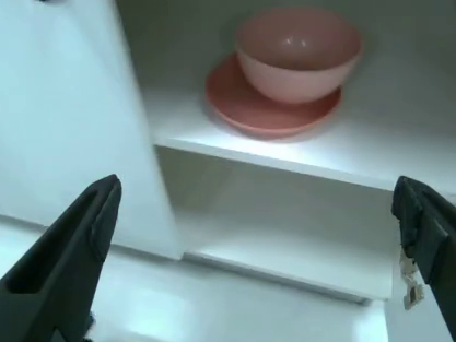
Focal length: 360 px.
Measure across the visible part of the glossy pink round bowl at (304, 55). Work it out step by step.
Actual size ~ 12.9 cm
Endpoints: (238, 55), (359, 55)
Size in the image = 359 - 238 = 121 px
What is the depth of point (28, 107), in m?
0.404
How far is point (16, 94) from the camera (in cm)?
39.0
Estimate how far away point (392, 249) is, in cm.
61.3
